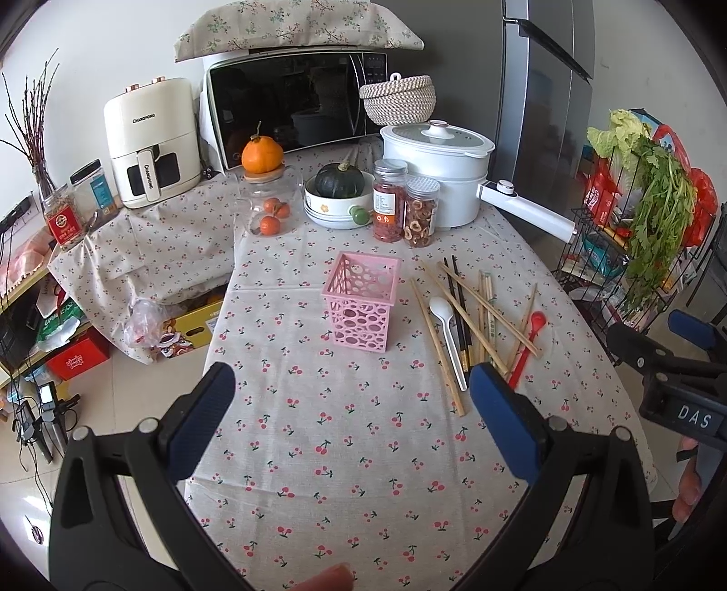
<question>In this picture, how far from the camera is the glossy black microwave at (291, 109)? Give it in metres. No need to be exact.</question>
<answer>0.53</answer>
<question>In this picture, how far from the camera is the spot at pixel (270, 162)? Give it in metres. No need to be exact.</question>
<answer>0.46</answer>
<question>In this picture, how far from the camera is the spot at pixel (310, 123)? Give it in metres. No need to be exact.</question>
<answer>0.58</answer>
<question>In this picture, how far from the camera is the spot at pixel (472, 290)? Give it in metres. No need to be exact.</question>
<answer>0.40</answer>
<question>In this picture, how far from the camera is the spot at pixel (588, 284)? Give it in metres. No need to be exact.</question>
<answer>0.46</answer>
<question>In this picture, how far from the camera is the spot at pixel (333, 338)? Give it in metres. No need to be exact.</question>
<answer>0.35</answer>
